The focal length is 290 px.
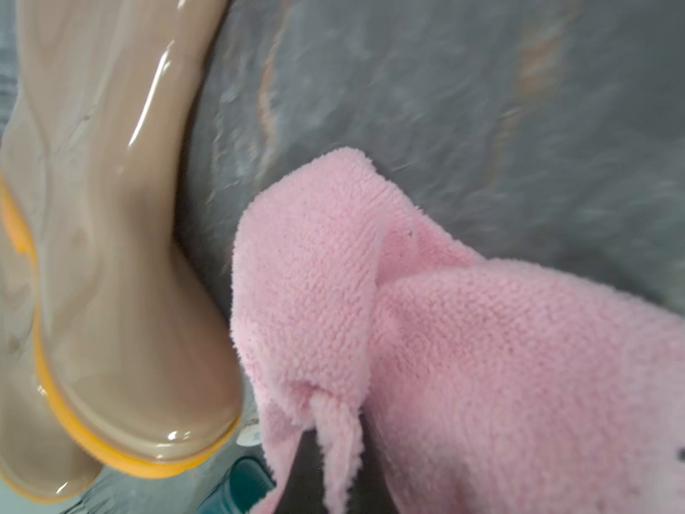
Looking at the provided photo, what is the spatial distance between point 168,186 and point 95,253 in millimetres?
47

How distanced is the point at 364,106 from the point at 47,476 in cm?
47.1

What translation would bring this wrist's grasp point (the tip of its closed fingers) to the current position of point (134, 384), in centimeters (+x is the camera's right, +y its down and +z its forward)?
(-9.4, 0.1, 2.8)

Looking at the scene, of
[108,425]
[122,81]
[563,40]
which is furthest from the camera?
[122,81]

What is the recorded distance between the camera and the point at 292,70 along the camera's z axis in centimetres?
13.3

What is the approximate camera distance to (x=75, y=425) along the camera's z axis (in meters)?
0.120

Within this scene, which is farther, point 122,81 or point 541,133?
point 122,81

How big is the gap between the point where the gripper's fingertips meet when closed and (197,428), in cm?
7.7

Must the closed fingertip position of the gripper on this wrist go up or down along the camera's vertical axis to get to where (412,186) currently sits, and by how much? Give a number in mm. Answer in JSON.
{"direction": "up", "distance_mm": 78}

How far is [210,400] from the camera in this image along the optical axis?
134 millimetres

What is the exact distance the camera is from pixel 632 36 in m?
0.083

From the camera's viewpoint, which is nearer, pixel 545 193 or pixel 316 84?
pixel 545 193

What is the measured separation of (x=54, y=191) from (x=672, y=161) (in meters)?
0.274

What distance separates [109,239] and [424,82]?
0.525 feet

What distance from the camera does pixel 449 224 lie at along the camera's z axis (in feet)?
0.383

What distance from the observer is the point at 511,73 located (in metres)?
0.097

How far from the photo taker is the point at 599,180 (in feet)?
0.306

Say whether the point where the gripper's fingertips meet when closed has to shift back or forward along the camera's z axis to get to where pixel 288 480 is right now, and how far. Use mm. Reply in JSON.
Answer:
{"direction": "back", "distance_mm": 29}

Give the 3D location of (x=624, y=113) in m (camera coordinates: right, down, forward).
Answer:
(0.084, -0.040, 0.087)

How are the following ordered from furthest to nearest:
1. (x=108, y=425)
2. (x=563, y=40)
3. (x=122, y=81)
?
1. (x=122, y=81)
2. (x=108, y=425)
3. (x=563, y=40)

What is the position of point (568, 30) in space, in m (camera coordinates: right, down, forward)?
(0.069, -0.064, 0.089)

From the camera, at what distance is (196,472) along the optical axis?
0.271 metres

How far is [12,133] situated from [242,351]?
0.222 m

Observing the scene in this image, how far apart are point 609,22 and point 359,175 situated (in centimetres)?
8.4

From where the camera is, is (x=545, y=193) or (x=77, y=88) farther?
(x=77, y=88)

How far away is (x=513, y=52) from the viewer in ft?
0.314

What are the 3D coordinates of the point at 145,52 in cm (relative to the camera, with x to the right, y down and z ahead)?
(-9.5, -9.2, 13.6)
